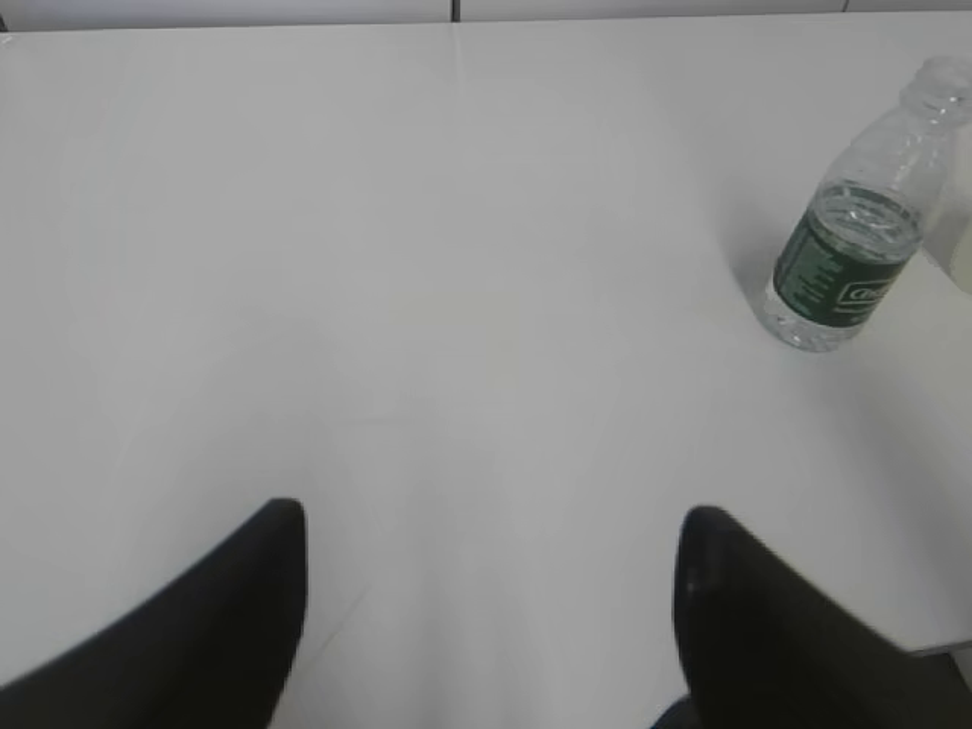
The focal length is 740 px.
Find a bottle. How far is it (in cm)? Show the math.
Position in the image: (852, 242)
Endpoints: (829, 166), (924, 235)
Size in the image = sqrt((924 - 829)^2 + (235 - 166)^2) = 117 px
True size: about 5.2 cm
Distance from the camera = focal length * true size / size in the image = 740 * 5.2 / 117 = 32.9 cm
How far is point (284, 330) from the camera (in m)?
0.404
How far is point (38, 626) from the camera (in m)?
0.299
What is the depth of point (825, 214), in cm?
35.4
